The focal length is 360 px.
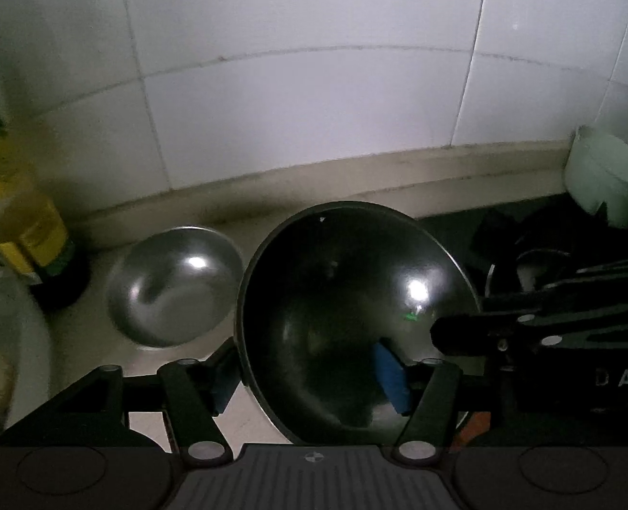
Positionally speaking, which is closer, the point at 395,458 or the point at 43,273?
the point at 395,458

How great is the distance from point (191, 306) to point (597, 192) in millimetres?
472

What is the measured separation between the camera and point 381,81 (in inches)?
12.75

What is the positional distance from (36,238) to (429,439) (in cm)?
32.2

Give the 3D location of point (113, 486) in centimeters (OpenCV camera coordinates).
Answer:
(-3.3, 3.8, 4.3)

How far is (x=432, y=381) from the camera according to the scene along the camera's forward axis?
0.303ft

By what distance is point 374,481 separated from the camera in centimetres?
5.1

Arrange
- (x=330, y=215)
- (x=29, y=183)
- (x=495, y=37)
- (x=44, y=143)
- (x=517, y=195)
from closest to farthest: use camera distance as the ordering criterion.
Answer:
(x=330, y=215) → (x=29, y=183) → (x=44, y=143) → (x=495, y=37) → (x=517, y=195)

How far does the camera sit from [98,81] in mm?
239

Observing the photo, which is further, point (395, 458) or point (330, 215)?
point (330, 215)

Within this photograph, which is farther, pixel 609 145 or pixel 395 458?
pixel 609 145

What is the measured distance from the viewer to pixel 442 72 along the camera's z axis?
0.33 metres

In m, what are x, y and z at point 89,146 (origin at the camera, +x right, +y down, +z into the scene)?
(-0.210, -0.102, 0.277)

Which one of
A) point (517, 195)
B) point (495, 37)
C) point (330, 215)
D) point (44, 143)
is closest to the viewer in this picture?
point (330, 215)

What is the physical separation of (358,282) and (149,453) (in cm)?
13.0

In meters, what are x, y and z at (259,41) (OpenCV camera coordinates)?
(-0.046, -0.181, 0.264)

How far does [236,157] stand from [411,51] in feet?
0.67

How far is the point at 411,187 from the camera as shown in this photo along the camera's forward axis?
0.40 metres

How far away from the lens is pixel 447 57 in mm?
320

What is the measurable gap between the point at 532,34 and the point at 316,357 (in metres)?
0.44

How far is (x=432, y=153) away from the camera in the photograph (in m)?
0.40

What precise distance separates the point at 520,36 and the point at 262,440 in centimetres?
48.7

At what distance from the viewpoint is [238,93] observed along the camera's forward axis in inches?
11.56
